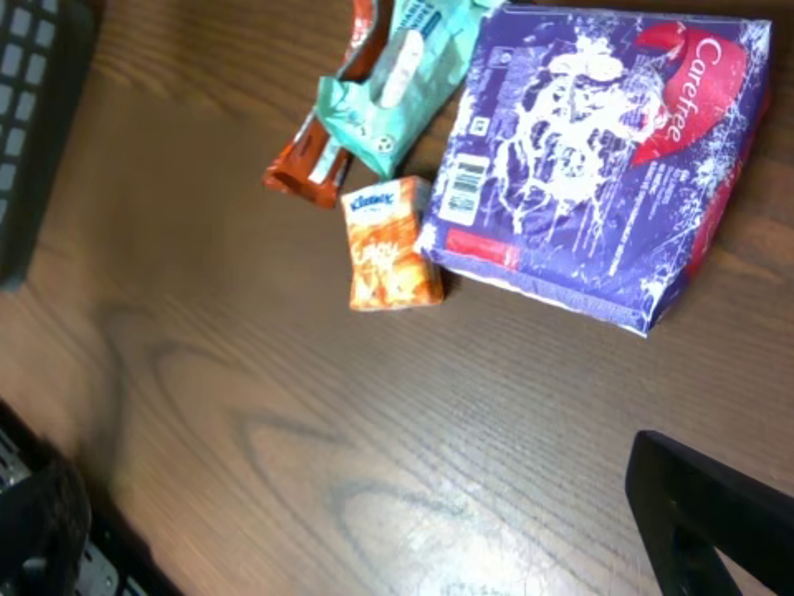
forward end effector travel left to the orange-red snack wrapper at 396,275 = 211 mm
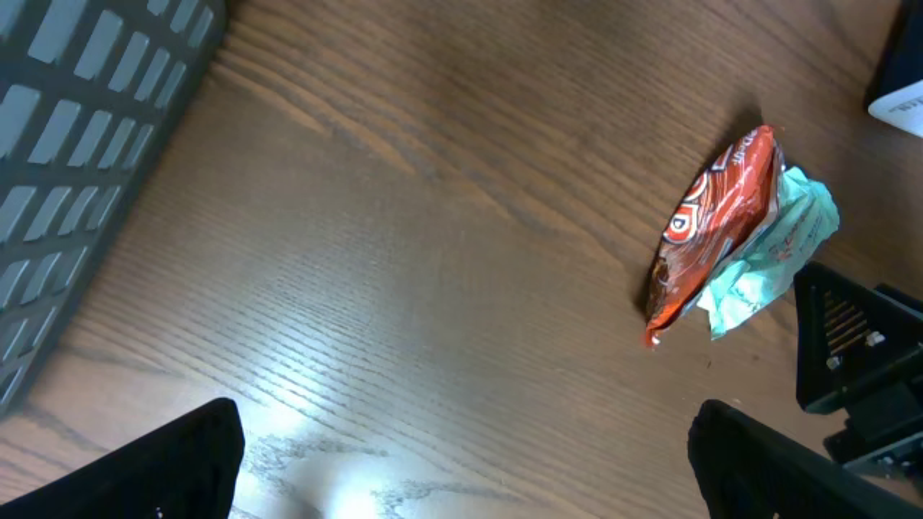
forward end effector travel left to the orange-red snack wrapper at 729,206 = 225 mm
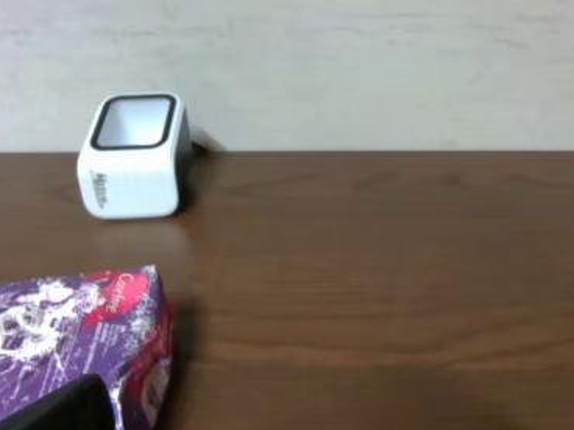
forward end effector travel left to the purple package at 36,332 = 149 mm
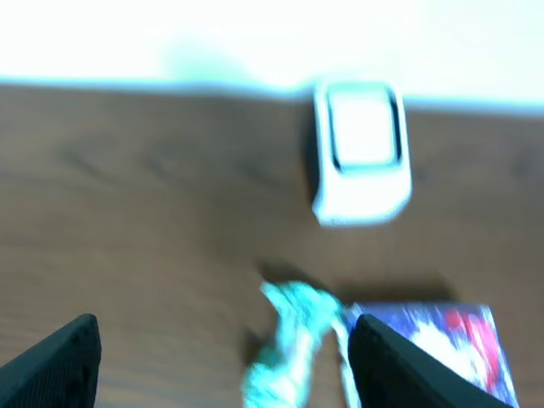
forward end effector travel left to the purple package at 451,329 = 155 mm
